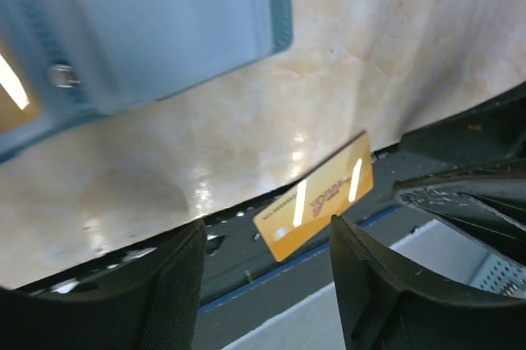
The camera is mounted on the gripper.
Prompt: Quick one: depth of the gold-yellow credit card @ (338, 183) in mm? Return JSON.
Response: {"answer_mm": 209}

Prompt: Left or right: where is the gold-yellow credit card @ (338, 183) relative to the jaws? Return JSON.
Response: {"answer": "right"}

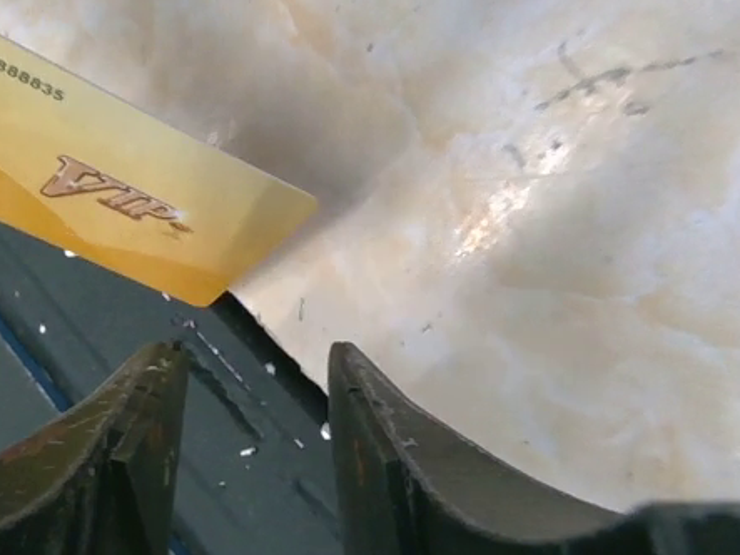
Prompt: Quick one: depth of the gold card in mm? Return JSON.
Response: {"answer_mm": 145}

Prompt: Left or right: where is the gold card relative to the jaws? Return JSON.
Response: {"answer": "left"}

